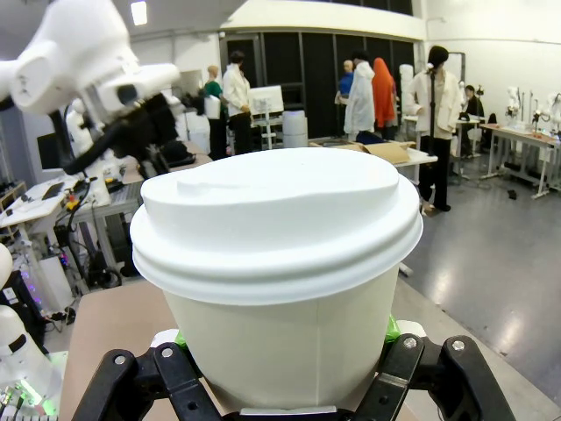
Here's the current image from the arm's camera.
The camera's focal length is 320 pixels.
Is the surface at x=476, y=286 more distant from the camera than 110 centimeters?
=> yes
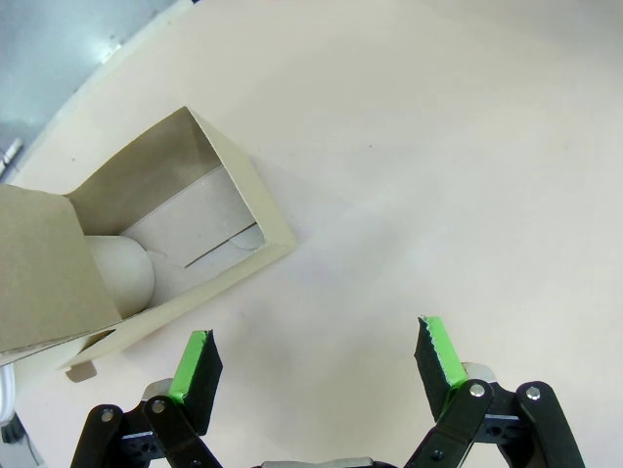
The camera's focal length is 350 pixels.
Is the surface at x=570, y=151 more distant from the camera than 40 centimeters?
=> no
